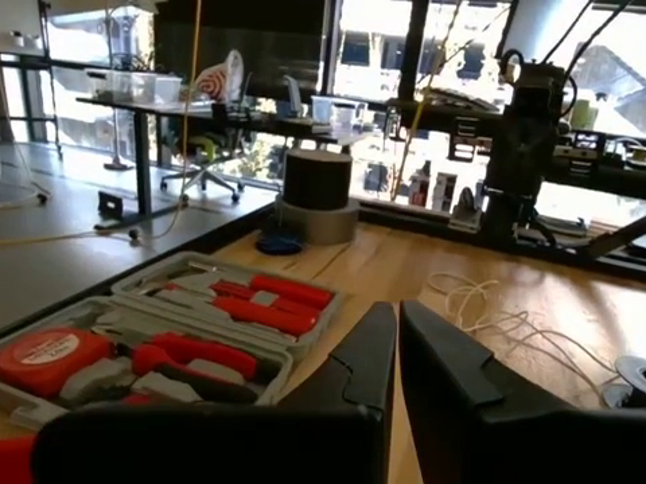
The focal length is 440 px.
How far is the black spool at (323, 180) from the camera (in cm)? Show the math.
Actual size ≈ 9.8 cm
Edge pixels: (285, 177), (349, 183)
Size in the image = √((349 - 285)² + (183 - 177)²) = 64 px
Depth = focal length × actual size / size in the image = 440 × 9.8 / 64 = 67.4 cm
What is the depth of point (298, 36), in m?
3.416
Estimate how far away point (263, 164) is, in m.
3.661
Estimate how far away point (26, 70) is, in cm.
403.7
